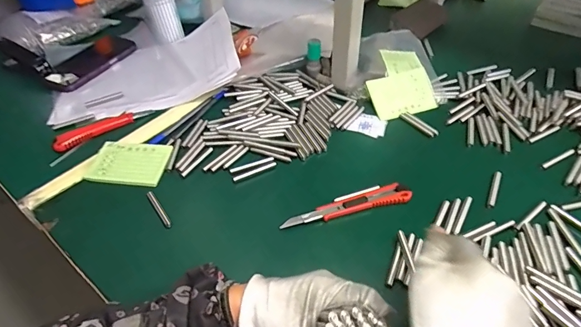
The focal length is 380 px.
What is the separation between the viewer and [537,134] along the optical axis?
52.0 cm

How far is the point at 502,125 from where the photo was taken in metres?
0.530

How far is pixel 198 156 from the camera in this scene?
19.82 inches

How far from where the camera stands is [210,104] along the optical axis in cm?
58.8

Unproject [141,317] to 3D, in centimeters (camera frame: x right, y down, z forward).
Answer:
(-11.4, 11.8, 28.9)

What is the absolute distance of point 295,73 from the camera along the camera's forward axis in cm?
62.5

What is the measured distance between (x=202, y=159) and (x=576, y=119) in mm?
524

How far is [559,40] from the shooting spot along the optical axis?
730 millimetres

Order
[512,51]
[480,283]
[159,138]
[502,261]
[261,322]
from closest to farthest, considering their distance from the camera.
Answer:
[480,283] < [261,322] < [502,261] < [159,138] < [512,51]

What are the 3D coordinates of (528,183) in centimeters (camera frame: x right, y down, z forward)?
(28.8, 2.5, 45.5)

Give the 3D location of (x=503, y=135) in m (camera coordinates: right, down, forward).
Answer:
(0.292, -0.039, 0.517)

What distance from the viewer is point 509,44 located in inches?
31.38

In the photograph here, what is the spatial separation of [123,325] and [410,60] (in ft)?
1.761

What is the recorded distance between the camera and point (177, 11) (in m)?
0.734

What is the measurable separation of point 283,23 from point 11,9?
568mm

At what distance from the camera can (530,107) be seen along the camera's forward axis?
1.836ft

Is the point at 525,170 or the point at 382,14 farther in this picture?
the point at 382,14

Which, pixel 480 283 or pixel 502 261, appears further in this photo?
pixel 502 261

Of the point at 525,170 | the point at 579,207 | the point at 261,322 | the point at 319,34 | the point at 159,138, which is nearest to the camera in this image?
the point at 261,322

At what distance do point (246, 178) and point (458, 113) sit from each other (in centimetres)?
32.7

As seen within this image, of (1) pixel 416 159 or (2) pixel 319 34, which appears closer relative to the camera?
(1) pixel 416 159

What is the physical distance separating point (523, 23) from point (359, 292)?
76.7cm

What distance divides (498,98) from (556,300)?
12.80 inches
